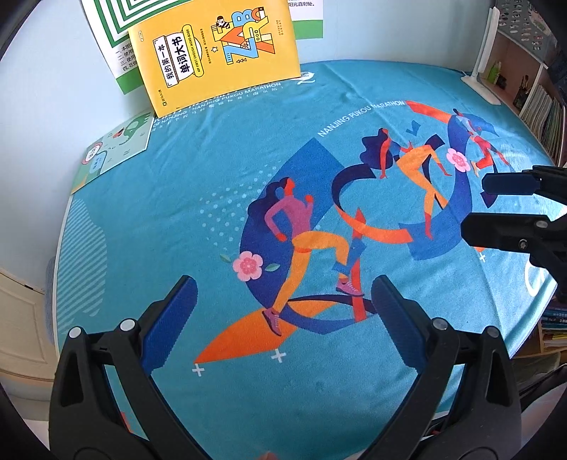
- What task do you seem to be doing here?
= It isn't clear, but your open gripper is held over a blue illustrated surface, perhaps about to handle something on it.
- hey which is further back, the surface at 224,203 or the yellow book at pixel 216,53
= yellow book at pixel 216,53
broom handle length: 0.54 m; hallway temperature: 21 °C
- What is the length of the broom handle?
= 0.54 m
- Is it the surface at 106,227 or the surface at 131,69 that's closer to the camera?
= surface at 106,227
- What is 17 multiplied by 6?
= 102
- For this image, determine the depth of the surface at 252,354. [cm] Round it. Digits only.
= 18
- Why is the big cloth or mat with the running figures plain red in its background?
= Its background is actually blue, not red.
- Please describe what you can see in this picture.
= A gripper with open dark fingers is over a blue surface printed with colourful running figures and pink flowers, with a yellow book and other printed items at the far edge, shelves on the right and another dark gripper-like device at the right side.
